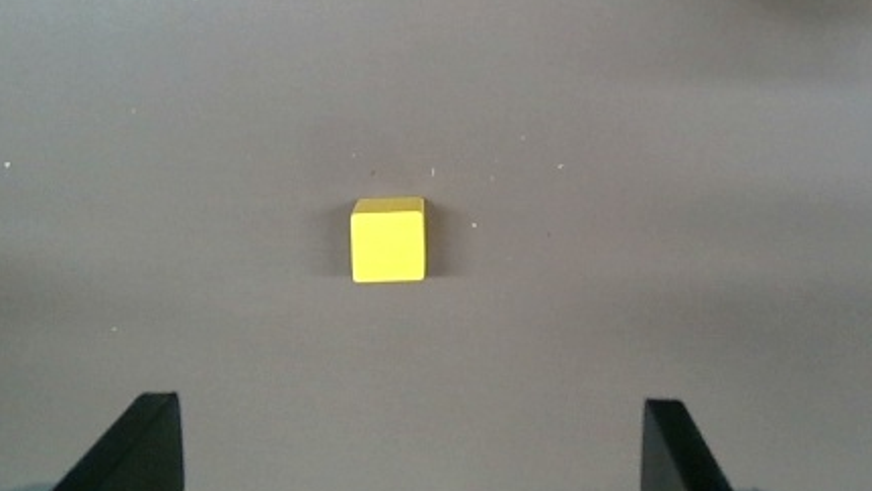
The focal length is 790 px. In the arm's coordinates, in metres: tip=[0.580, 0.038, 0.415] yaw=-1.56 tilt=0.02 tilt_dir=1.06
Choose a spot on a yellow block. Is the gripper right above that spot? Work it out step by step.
Yellow block: pixel (388, 226)
Spot straight below the gripper: (462, 154)
Gap right in the image ≈ -0.050 m
Gap up in the image ≈ -0.041 m
Image right, in the arm's axes = (cos(yaw), sin(yaw)) = (cos(-1.56), sin(-1.56)) = (0.011, -1.000)
Image up, in the arm's axes = (-sin(yaw), cos(yaw)) = (1.000, 0.011)
Move = gap right × image right + gap up × image up = -0.050 × (0.011, -1.000) + (-0.041) × (1.000, 0.011) = (-0.042, 0.050) m
Target = tip + move = (0.580, 0.038) + (-0.042, 0.050) = (0.538, 0.088) m
Length of the move = √((-0.042)² + 0.050²) = 0.065 m
Lined up (within 0.02 m)? 0.065 ≥ 0.02, so no
